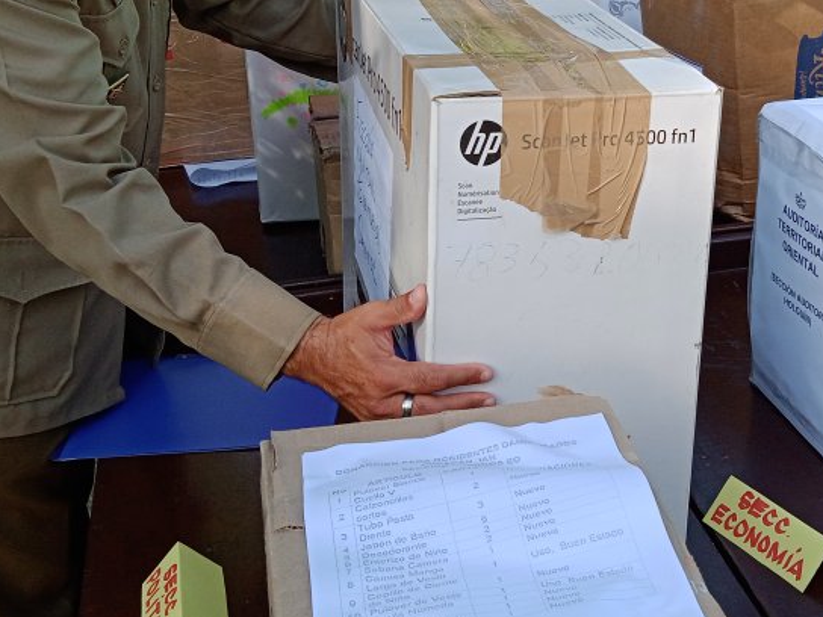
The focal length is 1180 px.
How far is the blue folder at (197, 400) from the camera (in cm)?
127.2
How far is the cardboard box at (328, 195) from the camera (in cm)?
170.6
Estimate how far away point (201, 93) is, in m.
2.11
